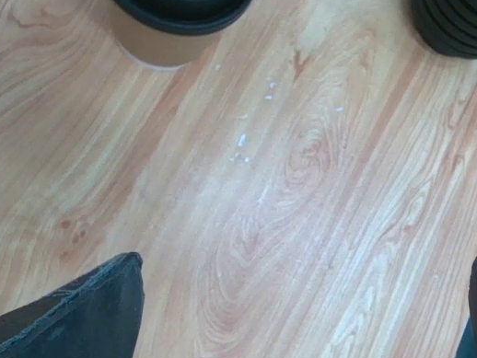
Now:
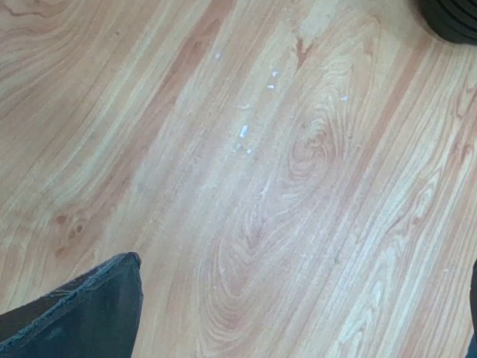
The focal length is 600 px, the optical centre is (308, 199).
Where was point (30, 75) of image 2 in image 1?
[37, 84]
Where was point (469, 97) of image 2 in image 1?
[460, 108]
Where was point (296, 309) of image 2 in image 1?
[290, 313]
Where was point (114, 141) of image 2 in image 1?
[117, 149]
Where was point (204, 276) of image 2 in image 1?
[203, 280]
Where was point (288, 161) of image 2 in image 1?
[285, 170]
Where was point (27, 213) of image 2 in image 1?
[32, 218]
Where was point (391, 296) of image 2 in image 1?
[383, 301]
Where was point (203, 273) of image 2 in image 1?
[201, 277]
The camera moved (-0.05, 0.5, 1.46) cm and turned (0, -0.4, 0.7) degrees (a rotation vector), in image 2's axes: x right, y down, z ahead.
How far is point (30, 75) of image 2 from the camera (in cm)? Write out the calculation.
Match in image 1: (37, 84)
Lens distortion: small
Without the rotation = (37, 84) rotated by (0, 0.4, -0.7) degrees = (41, 88)
Parallax in y = 88 - 75 = 13 px
Pixels from centre = 88 - 199 = -111 px
Depth = (focal length * move down - pixels from centre * move ahead) / parallax = (600 * 0.5 - (-111) * 1.46) / 13 = (300 - (-162.06)) / 13 = 462.06 / 13 = 35.5 cm
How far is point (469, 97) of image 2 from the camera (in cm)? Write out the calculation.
Match in image 1: (460, 108)
Lens distortion: small
Without the rotation = (460, 108) rotated by (0, 0.4, -0.7) degrees = (463, 106)
Parallax in y = 106 - 97 = 9 px, too small to triangulate
Estimated depth ≈ 46.5 cm
